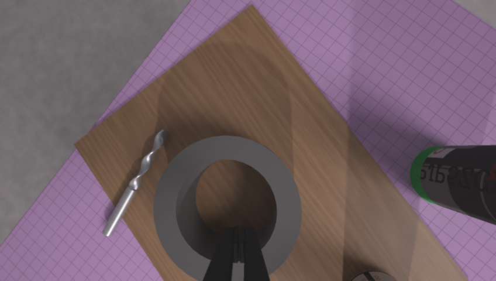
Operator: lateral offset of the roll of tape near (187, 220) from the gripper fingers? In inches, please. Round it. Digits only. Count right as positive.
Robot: -2
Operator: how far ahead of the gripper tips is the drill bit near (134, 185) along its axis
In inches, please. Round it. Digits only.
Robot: 4
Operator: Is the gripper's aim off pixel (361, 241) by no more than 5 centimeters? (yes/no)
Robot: No.
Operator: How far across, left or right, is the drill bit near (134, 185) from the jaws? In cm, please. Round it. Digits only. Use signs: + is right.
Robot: -10
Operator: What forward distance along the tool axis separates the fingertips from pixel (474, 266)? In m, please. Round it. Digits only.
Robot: 0.06
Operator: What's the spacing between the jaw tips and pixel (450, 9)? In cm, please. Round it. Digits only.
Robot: 26
